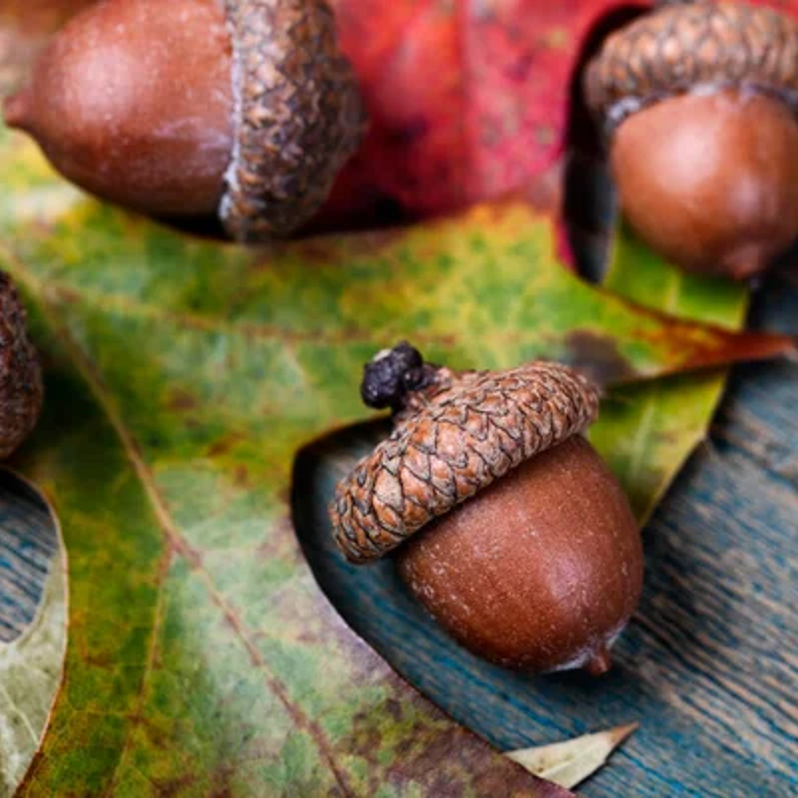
Q: The acorn near (497, 511) — how wide is it in reality? (Unit: centimetres)
A: 1.7 cm.
Q: Report the depth value at the dark acorn stem tip.
[A] 6.8 cm
[B] 25.1 cm
[C] 13.0 cm
[D] 48.3 cm
A: [C]
